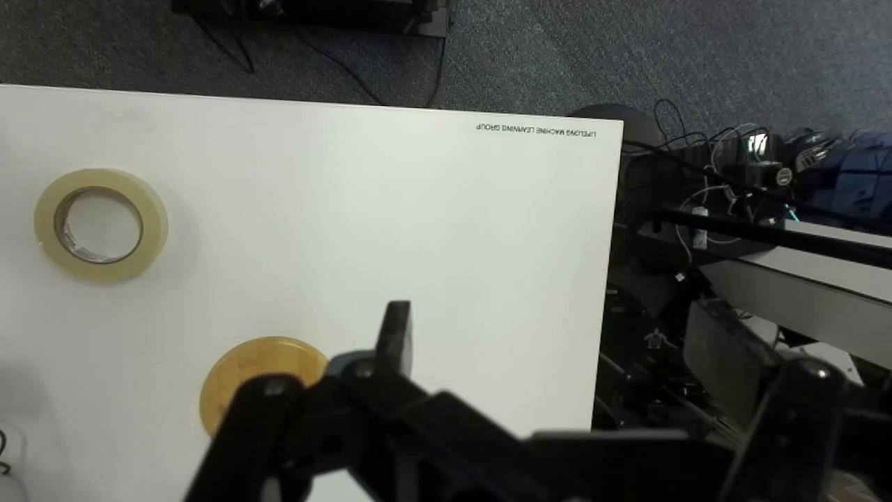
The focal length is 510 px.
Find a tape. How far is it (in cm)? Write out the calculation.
Location: (88, 265)
Opposite edges: (101, 169), (101, 282)
Size in pixels = 282 − 169 = 113 px
Real size ≈ 11.8 cm
Distance = focal length × real size / size in pixels = 510 × 11.8 / 113 = 53.3 cm
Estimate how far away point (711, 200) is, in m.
1.16
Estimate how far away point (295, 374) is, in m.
0.61
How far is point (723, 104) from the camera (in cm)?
150.7
